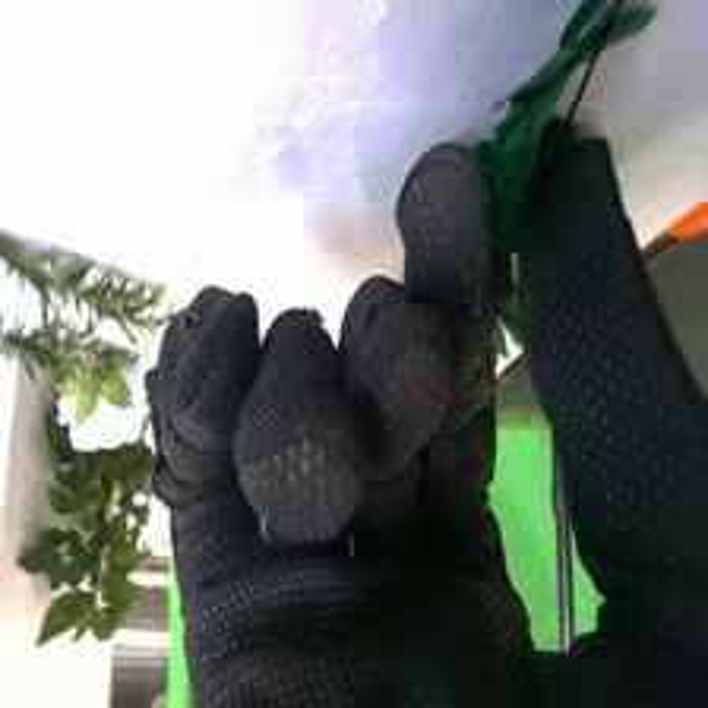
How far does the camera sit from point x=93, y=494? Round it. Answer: 8 ft
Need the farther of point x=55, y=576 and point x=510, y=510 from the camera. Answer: point x=55, y=576
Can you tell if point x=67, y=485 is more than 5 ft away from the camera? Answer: yes
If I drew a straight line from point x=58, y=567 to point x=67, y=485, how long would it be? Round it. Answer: 1 ft
